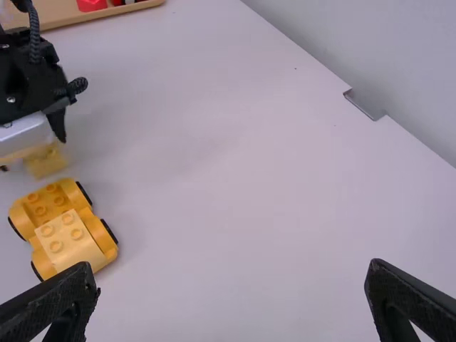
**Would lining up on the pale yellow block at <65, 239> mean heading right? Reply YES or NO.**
NO

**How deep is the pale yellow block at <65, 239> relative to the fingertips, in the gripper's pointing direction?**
9.7 cm

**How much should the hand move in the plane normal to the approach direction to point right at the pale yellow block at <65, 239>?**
left by 12.5 cm / down by 6.4 cm

